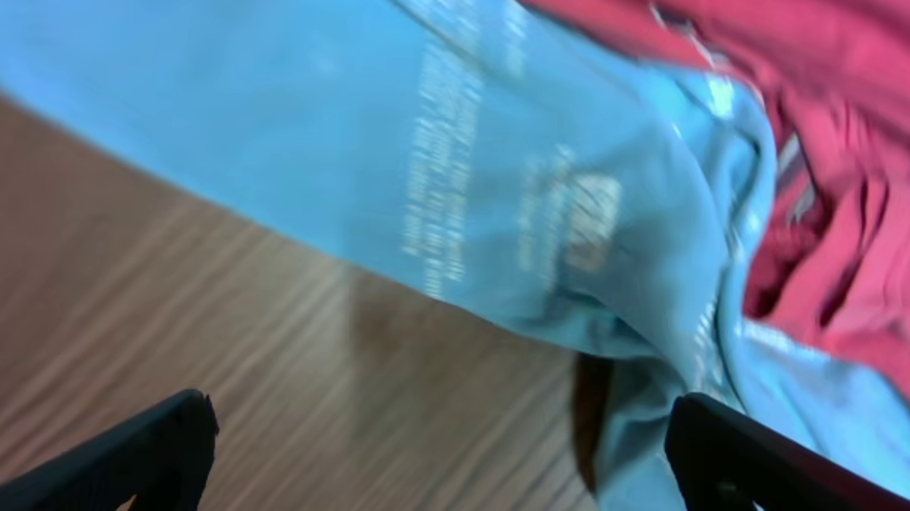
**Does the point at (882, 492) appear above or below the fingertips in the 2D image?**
Below.

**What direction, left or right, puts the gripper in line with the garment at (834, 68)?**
Right.

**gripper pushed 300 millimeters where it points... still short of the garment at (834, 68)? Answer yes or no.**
No.

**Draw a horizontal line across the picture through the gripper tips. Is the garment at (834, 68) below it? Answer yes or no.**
No.

